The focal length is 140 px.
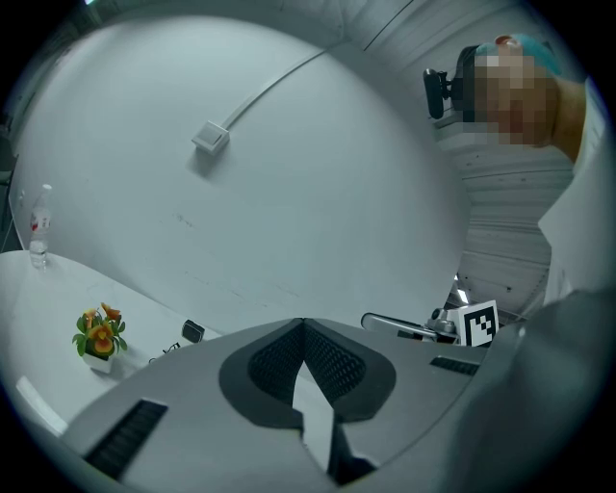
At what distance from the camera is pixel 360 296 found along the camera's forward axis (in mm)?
621

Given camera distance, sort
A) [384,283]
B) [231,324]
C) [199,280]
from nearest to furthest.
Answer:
1. [199,280]
2. [231,324]
3. [384,283]

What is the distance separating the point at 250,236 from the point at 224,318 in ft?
1.020

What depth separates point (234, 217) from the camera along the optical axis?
427mm

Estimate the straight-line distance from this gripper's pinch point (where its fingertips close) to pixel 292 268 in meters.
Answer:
0.401

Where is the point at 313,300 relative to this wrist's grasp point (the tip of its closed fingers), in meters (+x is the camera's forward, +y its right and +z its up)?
(0.437, 0.018, -0.167)

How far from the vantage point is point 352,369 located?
57 mm

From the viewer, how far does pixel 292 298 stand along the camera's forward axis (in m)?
0.518

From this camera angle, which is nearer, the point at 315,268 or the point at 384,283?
the point at 315,268

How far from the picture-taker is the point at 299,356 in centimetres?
9.4

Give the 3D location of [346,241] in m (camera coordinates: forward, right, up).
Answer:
(0.562, 0.156, 0.015)

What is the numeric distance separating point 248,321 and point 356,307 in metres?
0.468

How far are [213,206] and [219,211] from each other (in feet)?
0.088

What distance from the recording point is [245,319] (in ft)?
1.546

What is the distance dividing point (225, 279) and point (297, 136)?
56.4 centimetres

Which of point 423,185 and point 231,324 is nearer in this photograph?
point 231,324

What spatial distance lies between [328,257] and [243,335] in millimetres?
484

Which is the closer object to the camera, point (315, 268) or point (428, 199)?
point (315, 268)

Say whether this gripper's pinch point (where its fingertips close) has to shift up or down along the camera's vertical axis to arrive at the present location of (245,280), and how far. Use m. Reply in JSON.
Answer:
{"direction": "down", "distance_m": 0.067}

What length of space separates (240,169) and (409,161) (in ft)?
2.811

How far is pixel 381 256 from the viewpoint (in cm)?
63.5

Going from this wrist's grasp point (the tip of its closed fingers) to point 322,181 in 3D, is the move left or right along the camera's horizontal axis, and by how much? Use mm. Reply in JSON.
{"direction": "right", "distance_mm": 52}

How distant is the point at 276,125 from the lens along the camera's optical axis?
42.6 centimetres

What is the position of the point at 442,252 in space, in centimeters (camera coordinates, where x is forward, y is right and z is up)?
(86.2, 102.7, -6.0)

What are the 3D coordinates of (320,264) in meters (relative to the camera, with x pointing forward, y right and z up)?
(0.538, 0.054, -0.073)

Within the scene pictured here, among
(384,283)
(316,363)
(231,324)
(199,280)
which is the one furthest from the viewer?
(384,283)

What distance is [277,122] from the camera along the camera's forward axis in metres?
0.425
